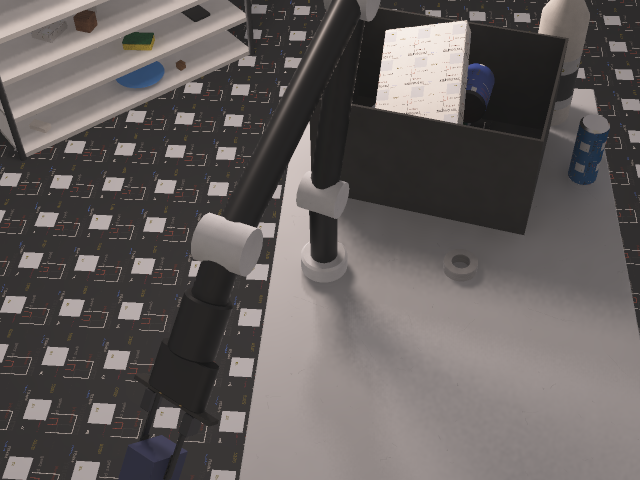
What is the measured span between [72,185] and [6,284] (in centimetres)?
41.6

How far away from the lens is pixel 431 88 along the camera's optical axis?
1663mm

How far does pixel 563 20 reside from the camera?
172.2cm

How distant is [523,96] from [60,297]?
55.97 inches

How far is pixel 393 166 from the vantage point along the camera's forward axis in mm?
1670

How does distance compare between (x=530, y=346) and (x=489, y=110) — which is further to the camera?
(x=489, y=110)

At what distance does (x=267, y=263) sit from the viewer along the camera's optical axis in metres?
2.68

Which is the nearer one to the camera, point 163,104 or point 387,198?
point 387,198

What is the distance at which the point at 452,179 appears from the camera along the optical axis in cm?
164.8

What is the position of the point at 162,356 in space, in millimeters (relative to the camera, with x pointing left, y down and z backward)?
(197, 146, -1181)

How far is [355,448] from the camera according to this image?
1398 millimetres

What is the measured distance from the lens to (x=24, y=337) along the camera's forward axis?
251.4 cm

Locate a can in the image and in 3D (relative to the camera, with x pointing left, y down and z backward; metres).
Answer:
[477,92], at (-0.280, -0.262, -1.677)

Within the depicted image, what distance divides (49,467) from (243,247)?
4.510ft

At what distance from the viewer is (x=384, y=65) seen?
5.659ft

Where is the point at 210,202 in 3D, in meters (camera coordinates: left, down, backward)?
(0.331, -0.113, -2.854)

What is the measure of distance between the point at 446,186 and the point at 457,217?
75 mm

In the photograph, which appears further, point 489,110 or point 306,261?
point 489,110
